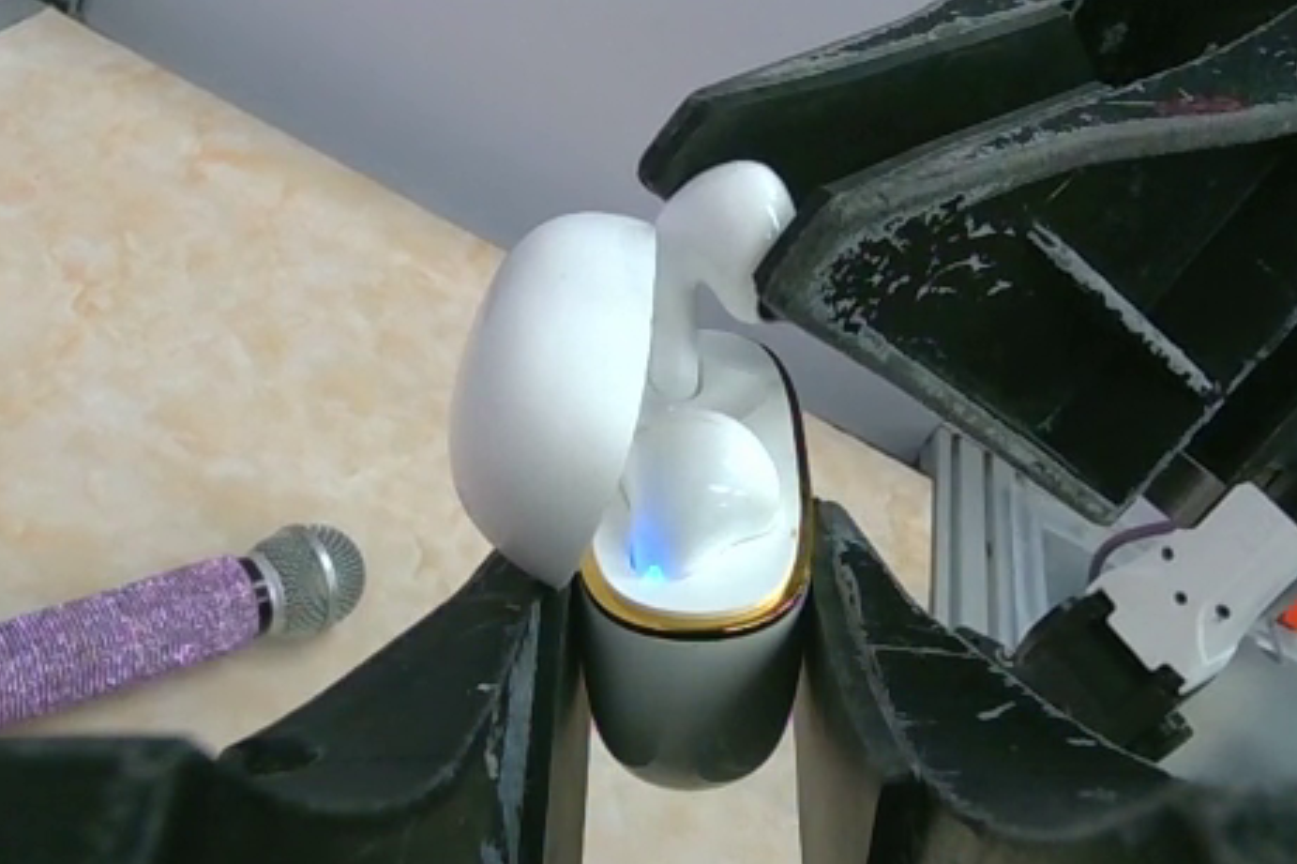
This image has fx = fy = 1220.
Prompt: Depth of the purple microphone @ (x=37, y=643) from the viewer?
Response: 0.465 m.

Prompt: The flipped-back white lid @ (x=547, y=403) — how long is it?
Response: 0.036 m.

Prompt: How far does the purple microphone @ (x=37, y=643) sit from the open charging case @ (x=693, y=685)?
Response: 0.440 m.

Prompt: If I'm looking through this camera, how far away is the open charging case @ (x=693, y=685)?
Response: 0.111 m.

